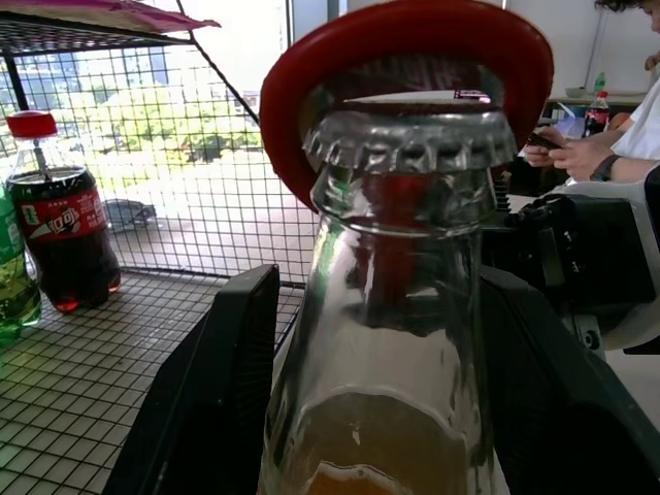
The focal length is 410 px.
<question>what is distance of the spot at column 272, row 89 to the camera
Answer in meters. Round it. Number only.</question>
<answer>0.07</answer>
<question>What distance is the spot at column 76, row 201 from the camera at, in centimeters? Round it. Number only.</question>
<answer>32</answer>
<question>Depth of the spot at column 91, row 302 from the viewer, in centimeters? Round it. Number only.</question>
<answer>35</answer>
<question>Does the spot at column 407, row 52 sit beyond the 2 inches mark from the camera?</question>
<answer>Yes</answer>
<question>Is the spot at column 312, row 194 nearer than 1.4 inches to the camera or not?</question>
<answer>No</answer>
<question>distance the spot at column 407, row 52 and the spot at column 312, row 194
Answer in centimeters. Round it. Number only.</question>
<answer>3</answer>
